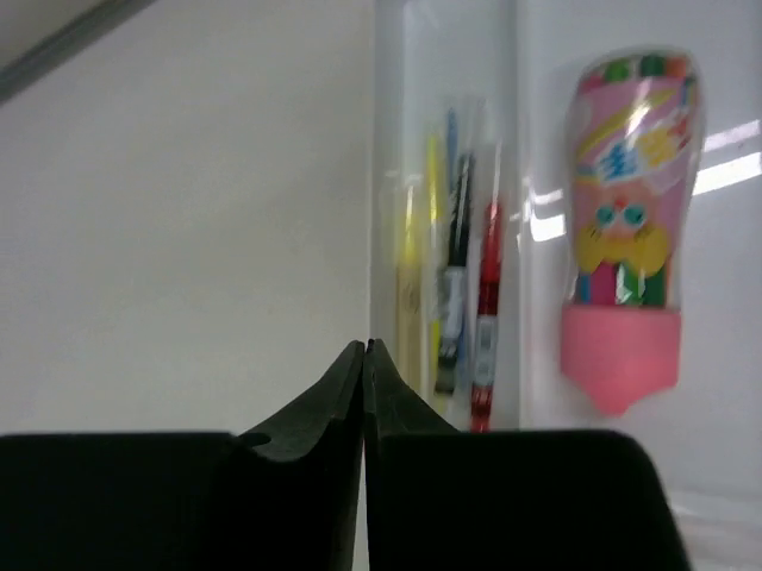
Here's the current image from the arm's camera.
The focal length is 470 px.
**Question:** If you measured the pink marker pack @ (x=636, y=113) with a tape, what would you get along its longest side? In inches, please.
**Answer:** around 5.2 in

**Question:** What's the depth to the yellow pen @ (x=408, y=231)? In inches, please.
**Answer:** around 9.7 in

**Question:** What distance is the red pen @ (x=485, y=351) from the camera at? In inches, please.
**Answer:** around 8.8 in

